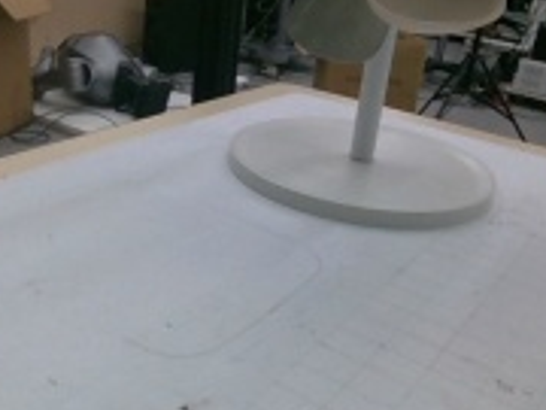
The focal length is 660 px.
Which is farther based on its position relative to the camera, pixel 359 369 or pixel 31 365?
pixel 359 369

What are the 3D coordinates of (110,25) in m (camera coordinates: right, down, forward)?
(-0.815, -0.895, 3.232)

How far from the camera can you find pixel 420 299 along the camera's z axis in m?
0.368

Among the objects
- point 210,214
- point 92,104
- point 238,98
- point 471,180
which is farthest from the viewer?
point 92,104

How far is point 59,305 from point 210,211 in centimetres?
14.6

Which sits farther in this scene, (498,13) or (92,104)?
(92,104)

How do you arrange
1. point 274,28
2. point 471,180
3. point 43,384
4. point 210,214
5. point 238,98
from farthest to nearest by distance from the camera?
point 274,28 > point 238,98 > point 471,180 > point 210,214 > point 43,384

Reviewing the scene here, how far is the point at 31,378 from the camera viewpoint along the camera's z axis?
26.6 cm

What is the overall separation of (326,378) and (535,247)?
0.222m

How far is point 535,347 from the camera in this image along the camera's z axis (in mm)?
340

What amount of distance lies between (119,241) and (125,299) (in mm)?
63

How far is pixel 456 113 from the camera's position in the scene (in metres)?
3.251

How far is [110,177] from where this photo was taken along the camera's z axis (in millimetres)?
470

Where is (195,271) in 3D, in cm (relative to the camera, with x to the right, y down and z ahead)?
(-4.4, 3.7, 36.3)

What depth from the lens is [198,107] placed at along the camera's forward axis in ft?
2.168

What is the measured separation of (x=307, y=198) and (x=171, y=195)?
0.307ft

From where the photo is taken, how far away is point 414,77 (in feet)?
9.331

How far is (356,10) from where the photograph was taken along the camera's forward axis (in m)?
0.444

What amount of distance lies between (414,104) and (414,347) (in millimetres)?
2709

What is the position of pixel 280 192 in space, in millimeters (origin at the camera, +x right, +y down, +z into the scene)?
(4, -9, 463)

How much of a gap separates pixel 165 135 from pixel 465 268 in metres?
0.278

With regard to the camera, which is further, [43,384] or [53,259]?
[53,259]

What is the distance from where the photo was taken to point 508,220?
1.605ft
